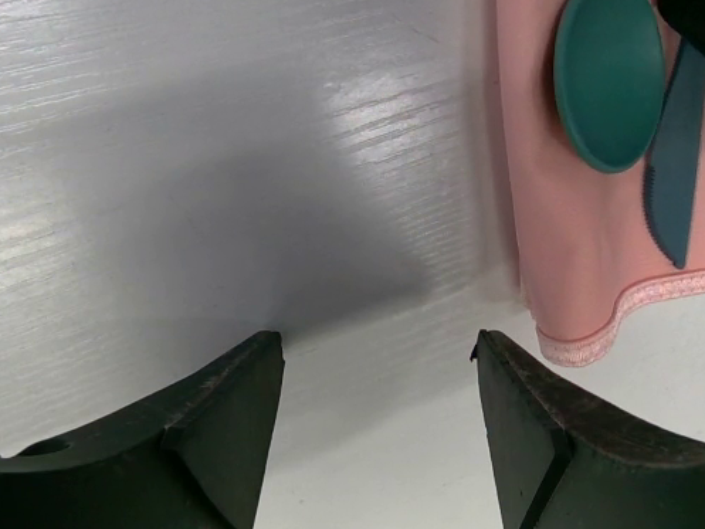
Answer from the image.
The case @ (580, 243) is on the left or the right of the end effector?
Answer:
Right
tcp to the spoon @ (609, 60) along the approach axis, how far
Answer:
About 40 millimeters
After a 90 millimeters push forward along its pointing axis, is the end effector still shy of the knife @ (674, 158)?
Answer:
No
From the wrist camera, does the spoon @ (609, 60) show up left or right of the gripper?
Answer:
Right
